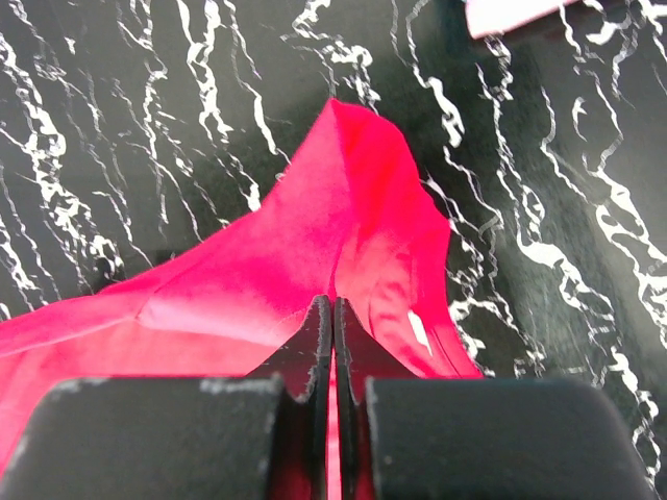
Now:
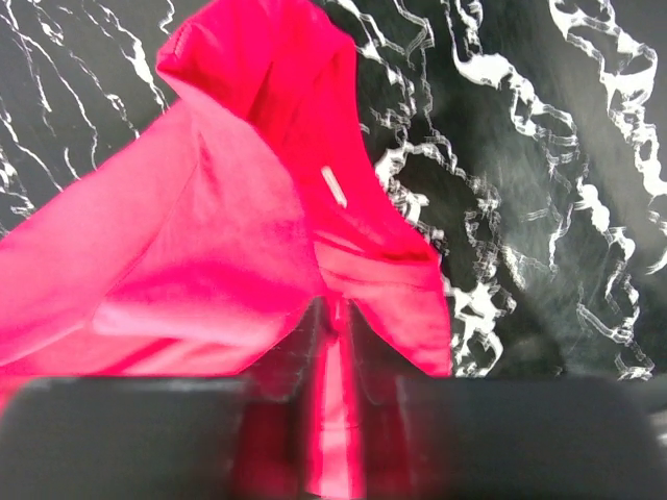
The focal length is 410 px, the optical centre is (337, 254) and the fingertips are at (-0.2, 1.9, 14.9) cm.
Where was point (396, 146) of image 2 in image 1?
[463, 299]
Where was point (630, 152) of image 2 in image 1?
[657, 333]
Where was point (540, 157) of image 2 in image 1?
[582, 326]
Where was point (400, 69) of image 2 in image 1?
[473, 242]
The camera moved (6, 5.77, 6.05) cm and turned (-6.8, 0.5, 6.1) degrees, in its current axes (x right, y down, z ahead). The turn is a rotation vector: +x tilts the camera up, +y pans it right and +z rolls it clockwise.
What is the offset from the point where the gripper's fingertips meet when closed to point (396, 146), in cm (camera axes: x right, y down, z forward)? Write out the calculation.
In image 1: (463, 299)
Lens distortion: small
With the camera's turn undone = (463, 299) rotated by (6.8, -0.5, -6.1) degrees = (460, 237)
Disparity in y = 237 - 146 = 91 px
Pixels from centre = 237 - 254 = -17 px
Depth = (focal length * move down - pixels from centre * move ahead) / disparity = (410 * 5.77 - (-17) * 6.05) / 91 = (2365.7 - (-102.85)) / 91 = 2468.55 / 91 = 27.1 cm
Right of the camera = (x - centre x) * depth / focal length = (396 - 337) * 27.1 / 410 = 3.9 cm
Down from the camera = (y - centre y) * depth / focal length = (146 - 254) * 27.1 / 410 = -7.1 cm
Offset = (right, down, depth) - fingertips = (3.9, -7.1, 27.1) - (-0.2, 1.9, 14.9) = (4.1, -9.0, 12.2) cm
Would the fingertips close on that exact spot? no
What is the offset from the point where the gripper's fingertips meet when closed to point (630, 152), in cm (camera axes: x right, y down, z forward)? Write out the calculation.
In image 1: (657, 333)
Lens distortion: small
With the camera's turn undone = (657, 333) rotated by (6.8, -0.5, -6.1) degrees = (652, 250)
Disparity in y = 250 - 152 = 98 px
Pixels from centre = 250 - 254 = -4 px
Depth = (focal length * move down - pixels from centre * move ahead) / disparity = (410 * 5.77 - (-4) * 6.05) / 98 = (2365.7 - (-24.2)) / 98 = 2389.9 / 98 = 24.4 cm
Right of the camera ≈ 17.7 cm
Down from the camera ≈ -6.2 cm
Offset = (right, down, depth) - fingertips = (17.7, -6.2, 24.4) - (-0.2, 1.9, 14.9) = (17.9, -8.1, 9.5) cm
Would the fingertips close on that exact spot? no
